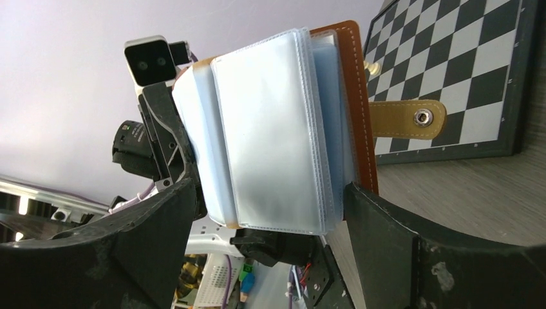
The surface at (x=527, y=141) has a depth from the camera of 23.0 centimetres.
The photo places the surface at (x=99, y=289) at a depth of 6.8 centimetres.
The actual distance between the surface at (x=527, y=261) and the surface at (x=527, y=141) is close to 25.3 centimetres.
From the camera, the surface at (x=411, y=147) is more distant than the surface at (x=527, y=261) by 28.7 centimetres.
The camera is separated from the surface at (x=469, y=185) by 26.6 centimetres.
